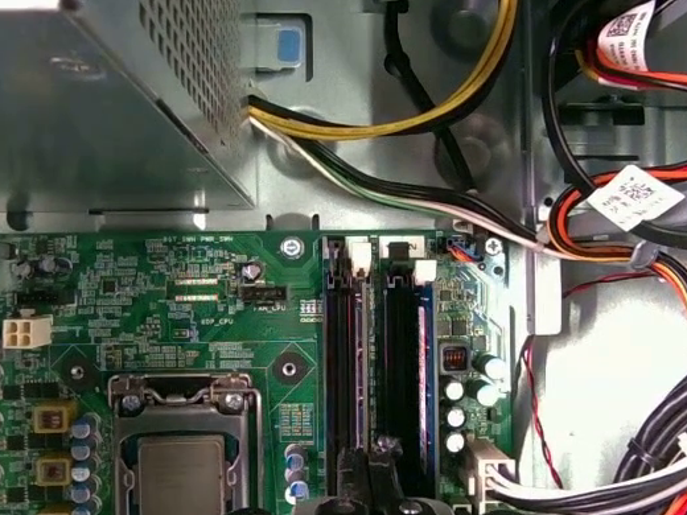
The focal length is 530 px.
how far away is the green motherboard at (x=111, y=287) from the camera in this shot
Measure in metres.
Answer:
0.184 m
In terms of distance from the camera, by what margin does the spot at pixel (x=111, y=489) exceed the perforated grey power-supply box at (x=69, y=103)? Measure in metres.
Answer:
0.108 m
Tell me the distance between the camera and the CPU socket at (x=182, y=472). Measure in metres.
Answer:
0.178 m
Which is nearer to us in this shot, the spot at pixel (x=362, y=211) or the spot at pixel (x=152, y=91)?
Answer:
the spot at pixel (x=152, y=91)
